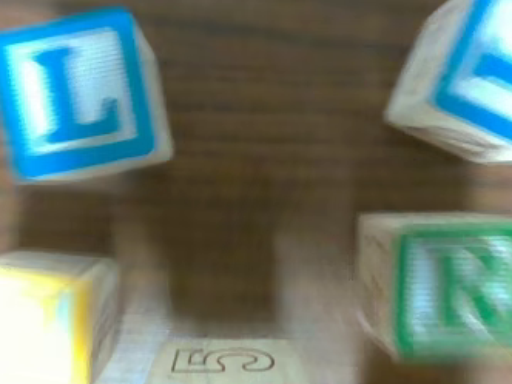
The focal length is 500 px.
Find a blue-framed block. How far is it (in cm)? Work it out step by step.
Pixel: (73, 73)
Endpoints: (0, 114), (156, 79)
Size in pixels = sqrt((156 - 0)^2 + (114 - 79)^2) = 160 px
Real size ≈ 3.3 cm
Depth = focal length * real size / size in pixels = 500 * 3.3 / 160 = 10.3 cm
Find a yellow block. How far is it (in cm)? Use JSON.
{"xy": [28, 303], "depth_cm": 10.8}
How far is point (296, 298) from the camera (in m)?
0.14
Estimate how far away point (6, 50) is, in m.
0.10
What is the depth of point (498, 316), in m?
0.11
